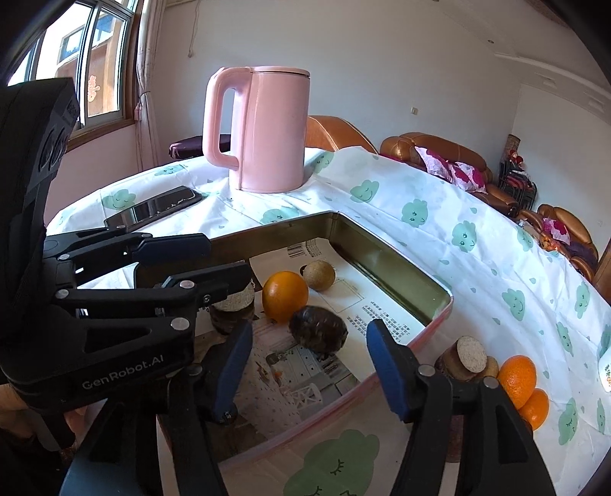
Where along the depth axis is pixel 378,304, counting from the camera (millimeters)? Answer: 199 millimeters
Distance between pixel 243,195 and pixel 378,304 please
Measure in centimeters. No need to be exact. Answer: 26 centimeters
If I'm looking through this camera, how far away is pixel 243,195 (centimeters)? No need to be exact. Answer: 35 centimeters
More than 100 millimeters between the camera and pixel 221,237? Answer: Yes
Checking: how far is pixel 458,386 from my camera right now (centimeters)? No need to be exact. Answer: 6 centimeters
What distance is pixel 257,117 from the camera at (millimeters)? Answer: 298 millimeters
